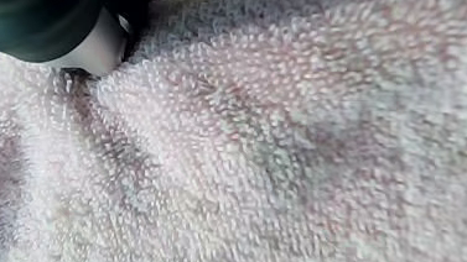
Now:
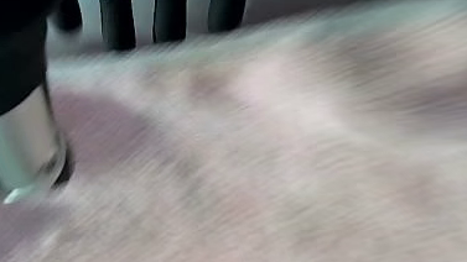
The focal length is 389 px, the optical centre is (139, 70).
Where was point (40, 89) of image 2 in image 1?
on the gripper
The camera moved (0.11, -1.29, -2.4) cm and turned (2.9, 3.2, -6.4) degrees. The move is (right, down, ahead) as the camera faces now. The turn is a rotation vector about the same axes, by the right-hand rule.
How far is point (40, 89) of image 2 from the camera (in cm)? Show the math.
Match in image 1: it moves with the camera, so can't triangulate
Depth ≈ 9.4 cm
